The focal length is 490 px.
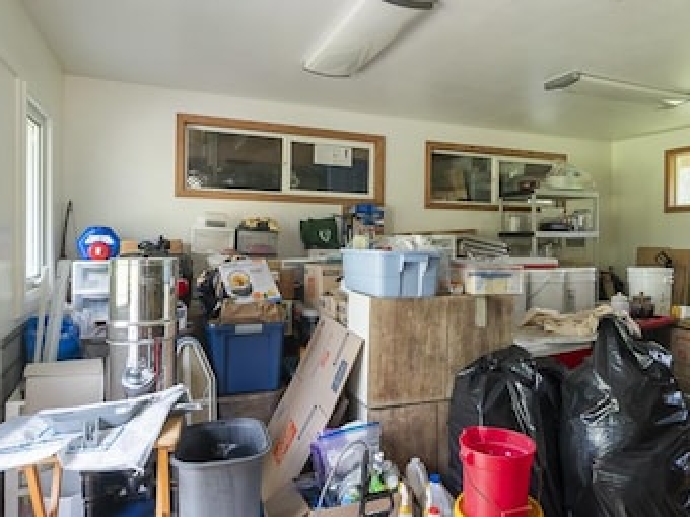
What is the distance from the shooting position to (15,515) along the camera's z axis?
89.9 inches

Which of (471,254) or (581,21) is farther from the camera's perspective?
(471,254)

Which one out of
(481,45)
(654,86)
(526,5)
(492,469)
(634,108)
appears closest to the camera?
(492,469)

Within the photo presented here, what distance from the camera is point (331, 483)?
2082 millimetres

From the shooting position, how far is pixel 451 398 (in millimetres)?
2314

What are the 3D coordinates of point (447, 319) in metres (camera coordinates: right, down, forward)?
(0.53, 0.30, 2.39)

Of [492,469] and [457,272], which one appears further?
[457,272]

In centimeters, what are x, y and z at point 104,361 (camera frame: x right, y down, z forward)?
(-114, 49, 255)

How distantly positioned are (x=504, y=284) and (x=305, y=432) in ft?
4.10

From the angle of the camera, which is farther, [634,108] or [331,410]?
[634,108]

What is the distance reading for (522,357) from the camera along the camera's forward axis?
2.17 m

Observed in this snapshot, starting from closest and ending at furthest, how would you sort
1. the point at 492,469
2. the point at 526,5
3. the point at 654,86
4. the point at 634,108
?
the point at 492,469 < the point at 526,5 < the point at 654,86 < the point at 634,108

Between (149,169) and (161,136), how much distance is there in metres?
0.28

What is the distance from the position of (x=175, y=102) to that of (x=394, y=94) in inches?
70.7

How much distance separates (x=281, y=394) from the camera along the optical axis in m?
3.08

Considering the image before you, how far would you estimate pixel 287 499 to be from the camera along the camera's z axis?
224cm

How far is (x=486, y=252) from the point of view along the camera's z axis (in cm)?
416

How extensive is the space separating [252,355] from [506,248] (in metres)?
2.49

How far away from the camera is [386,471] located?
6.65 ft

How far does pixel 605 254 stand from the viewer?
18.6 feet

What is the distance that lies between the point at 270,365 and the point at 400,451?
1.00 metres

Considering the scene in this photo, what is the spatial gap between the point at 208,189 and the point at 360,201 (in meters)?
1.36

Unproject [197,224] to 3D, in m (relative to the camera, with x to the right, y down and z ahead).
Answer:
(-1.17, -0.30, 4.17)
